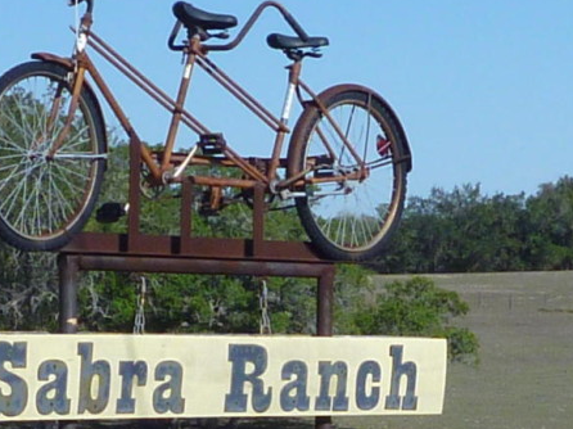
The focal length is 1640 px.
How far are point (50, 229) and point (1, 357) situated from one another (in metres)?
0.75

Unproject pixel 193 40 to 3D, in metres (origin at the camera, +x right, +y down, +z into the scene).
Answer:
(-0.36, -0.68, 6.49)

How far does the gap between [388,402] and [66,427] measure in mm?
1311

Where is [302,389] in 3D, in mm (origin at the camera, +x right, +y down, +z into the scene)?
(60, 665, 6186)

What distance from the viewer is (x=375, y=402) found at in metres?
6.34

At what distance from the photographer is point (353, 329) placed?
123 ft

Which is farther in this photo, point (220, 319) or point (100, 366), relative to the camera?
point (220, 319)

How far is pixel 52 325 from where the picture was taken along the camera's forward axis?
34471mm

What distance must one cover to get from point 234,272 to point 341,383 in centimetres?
60

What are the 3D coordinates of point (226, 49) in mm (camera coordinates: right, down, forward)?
(-235, -653, 6574)

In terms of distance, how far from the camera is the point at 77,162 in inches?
246

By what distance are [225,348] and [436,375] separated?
962 mm

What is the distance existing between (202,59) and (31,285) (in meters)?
27.4

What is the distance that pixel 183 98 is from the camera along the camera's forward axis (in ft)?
21.2

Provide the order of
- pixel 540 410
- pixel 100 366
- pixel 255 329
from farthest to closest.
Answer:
pixel 540 410
pixel 255 329
pixel 100 366

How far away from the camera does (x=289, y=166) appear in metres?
6.58

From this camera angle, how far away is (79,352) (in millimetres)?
5737

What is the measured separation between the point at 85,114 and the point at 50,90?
0.16 meters

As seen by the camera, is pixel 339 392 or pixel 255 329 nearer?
pixel 339 392

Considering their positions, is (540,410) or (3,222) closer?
(3,222)

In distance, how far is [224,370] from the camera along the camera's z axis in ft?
19.7

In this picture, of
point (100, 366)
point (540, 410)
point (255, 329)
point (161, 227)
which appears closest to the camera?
point (100, 366)

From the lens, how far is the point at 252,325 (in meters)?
35.8
